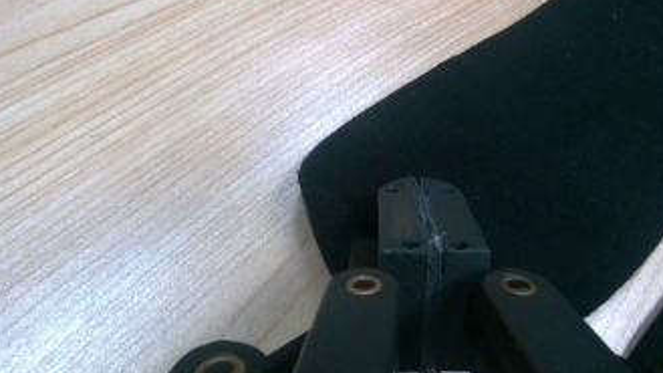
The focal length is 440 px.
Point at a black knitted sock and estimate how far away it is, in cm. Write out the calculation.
Position in the image: (577, 121)
Endpoints: (508, 31), (648, 255)
Size in the image = √((648 - 508)² + (255 - 31)²) = 264 px
Real size ≈ 8.6 cm
Distance from the camera = focal length × real size / size in the image = 440 × 8.6 / 264 = 14.3 cm
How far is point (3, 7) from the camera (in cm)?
12.2
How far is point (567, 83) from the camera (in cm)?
14.4
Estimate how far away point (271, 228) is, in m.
0.109
